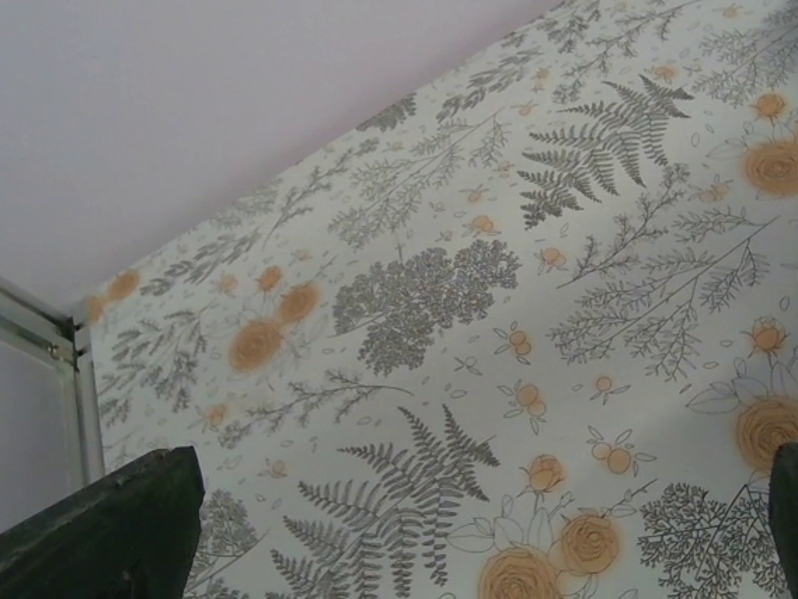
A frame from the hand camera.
<question>From fingertips to the matt printed table cover at (644, 261), what's the distance? Measure in cm. A rough figure will do. Don't use digits.</question>
<answer>twenty-nine centimetres</answer>
